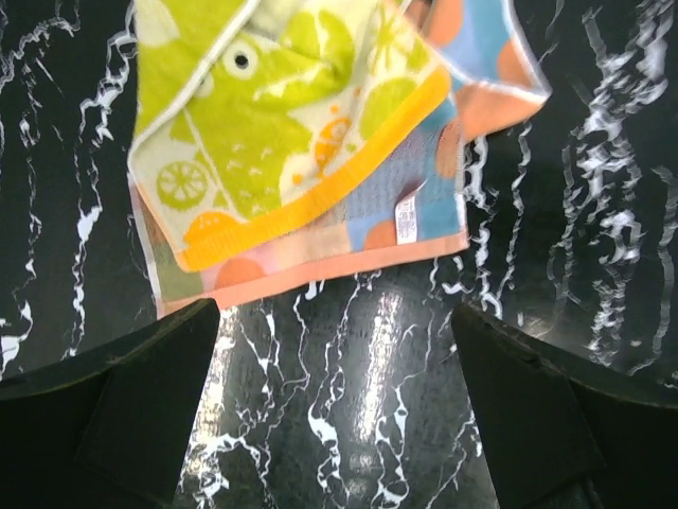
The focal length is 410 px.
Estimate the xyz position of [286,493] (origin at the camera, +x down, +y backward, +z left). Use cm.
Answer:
(18.6, -32.5, 4.3)

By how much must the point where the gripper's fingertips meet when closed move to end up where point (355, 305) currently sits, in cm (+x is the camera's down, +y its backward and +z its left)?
(1.8, -17.5, -1.3)

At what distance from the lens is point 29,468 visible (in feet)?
0.202

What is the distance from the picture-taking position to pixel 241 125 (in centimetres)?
29.6

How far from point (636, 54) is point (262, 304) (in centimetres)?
36.5

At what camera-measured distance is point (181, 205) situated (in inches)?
11.74

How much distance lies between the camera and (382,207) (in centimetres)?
31.3

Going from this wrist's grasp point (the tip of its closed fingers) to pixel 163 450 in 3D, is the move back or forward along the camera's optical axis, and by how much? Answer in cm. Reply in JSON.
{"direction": "back", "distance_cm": 4.5}

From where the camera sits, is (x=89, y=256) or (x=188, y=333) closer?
(x=188, y=333)

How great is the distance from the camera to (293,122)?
29.3cm

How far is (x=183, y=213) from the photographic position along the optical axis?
0.981 feet

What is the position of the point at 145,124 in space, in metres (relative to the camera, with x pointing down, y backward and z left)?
(-0.095, -0.292, 0.139)

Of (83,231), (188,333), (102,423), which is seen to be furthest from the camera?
(83,231)

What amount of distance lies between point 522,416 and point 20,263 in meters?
0.355

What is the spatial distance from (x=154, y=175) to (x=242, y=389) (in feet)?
0.568

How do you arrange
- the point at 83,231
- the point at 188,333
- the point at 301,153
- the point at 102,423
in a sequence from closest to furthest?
the point at 102,423
the point at 188,333
the point at 301,153
the point at 83,231

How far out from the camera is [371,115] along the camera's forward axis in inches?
10.90

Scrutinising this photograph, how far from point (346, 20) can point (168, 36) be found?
118 mm

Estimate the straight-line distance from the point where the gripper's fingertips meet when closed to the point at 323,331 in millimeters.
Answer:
178

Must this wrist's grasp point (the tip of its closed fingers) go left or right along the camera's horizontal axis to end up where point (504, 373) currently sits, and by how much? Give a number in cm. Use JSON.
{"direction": "right", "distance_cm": 4.4}

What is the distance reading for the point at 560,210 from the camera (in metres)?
0.333

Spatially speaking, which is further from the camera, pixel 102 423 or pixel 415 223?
pixel 415 223

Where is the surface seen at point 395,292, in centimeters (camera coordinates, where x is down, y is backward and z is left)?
(2.7, -32.6, -4.3)

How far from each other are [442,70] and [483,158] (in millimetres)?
84

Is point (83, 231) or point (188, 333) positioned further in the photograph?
point (83, 231)

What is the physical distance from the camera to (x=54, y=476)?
6.7cm

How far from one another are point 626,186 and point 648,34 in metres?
0.125
